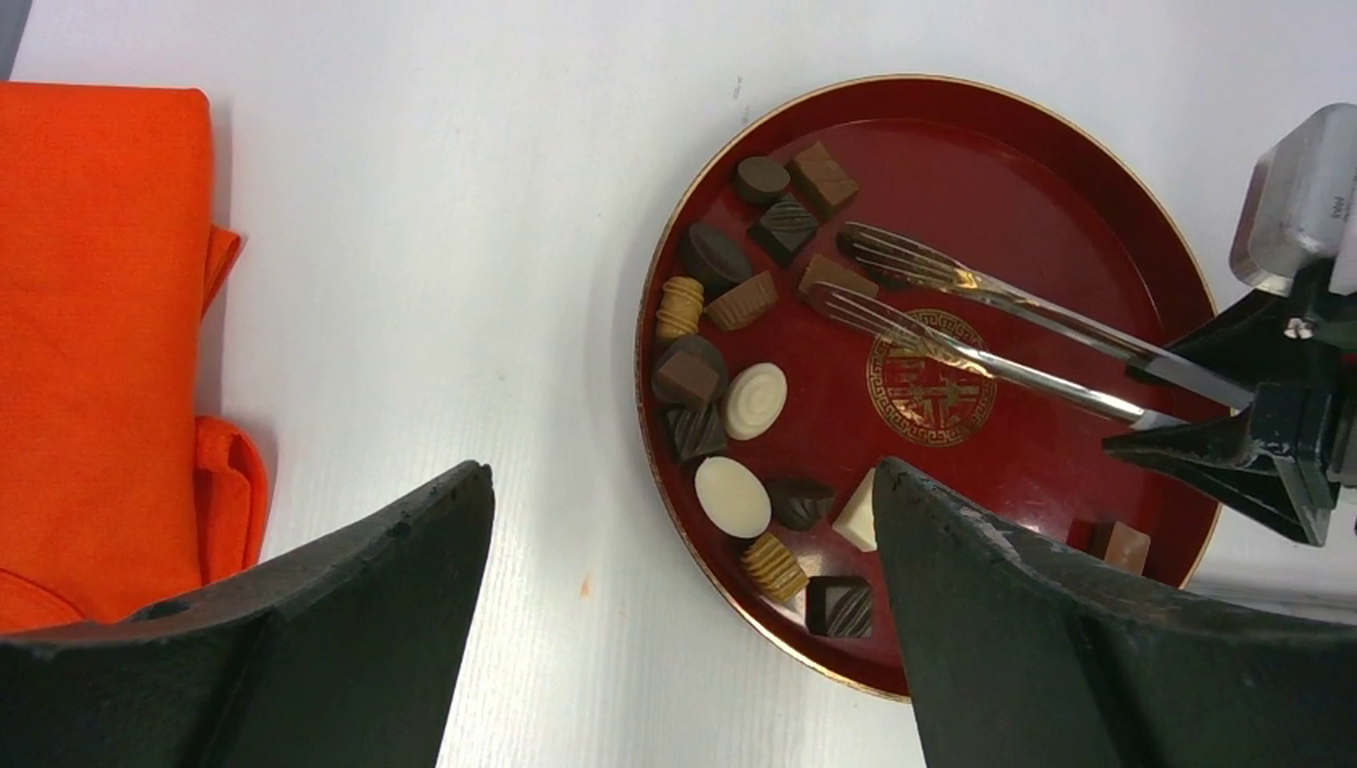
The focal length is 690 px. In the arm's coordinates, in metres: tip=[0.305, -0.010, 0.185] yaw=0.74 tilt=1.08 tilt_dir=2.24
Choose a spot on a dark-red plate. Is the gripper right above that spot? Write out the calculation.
Dark-red plate: at (1024, 208)
Spot straight below the gripper: (635, 498)
Offset right in the image: about 0.208 m
Offset up in the image: about 0.152 m
Image right, in the arm's axes = (cos(yaw), sin(yaw)) = (cos(0.74), sin(0.74)) = (0.738, 0.674)
Image up, in the arm's axes = (-sin(yaw), cos(yaw)) = (-0.674, 0.738)
Move = offset right * image right + offset up * image up = 0.208 * (0.738, 0.674) + 0.152 * (-0.674, 0.738) = (0.051, 0.252) m
Target = tip + move = (0.305, -0.010) + (0.051, 0.252) = (0.356, 0.242) m
Length of the move = sqrt(0.051^2 + 0.252^2) = 0.257 m
Lined up (within 0.02 m)? 0.257 >= 0.02, so no
